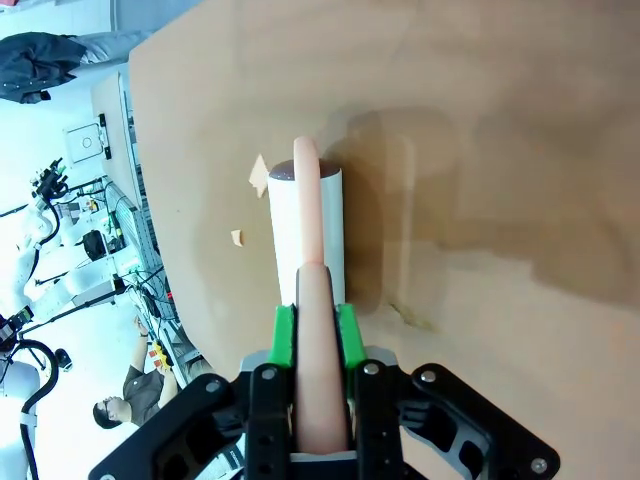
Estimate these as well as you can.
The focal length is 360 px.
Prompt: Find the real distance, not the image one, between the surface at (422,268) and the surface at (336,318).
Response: 6.8 cm

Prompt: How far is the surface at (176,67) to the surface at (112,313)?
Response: 364.7 cm

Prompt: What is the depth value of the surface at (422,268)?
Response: 19.1 cm

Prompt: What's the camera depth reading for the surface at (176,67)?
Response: 37.4 cm

